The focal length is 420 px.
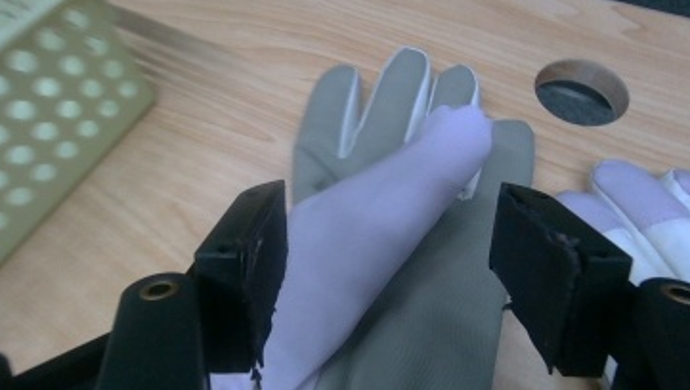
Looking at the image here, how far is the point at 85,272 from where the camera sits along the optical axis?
20.0cm

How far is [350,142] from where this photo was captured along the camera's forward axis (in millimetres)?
213

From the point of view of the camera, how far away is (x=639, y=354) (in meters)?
0.06

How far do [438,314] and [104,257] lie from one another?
161 mm

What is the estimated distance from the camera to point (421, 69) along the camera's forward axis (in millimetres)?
231

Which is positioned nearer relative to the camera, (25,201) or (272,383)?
(272,383)

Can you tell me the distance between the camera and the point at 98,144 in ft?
0.74

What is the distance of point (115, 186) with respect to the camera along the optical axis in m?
0.22

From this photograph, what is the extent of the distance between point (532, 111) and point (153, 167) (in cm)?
21.0

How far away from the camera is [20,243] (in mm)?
207

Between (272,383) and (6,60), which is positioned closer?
(272,383)

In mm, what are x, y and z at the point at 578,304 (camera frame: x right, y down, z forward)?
(39, 18, 68)

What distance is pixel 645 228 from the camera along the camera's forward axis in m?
0.16

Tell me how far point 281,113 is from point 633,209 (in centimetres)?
17.7

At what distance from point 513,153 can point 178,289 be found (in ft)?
0.57

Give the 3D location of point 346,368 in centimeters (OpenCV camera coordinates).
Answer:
(0.1, 6.0, 14.4)

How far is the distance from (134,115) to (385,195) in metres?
0.17

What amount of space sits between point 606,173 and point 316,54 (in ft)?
0.57

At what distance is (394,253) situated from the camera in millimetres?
136

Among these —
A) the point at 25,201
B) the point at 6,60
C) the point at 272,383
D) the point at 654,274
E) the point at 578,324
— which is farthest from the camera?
the point at 25,201

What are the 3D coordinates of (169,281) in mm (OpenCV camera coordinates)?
(-29, 15, 70)

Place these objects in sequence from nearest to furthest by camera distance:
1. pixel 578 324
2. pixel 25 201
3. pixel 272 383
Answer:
pixel 578 324
pixel 272 383
pixel 25 201
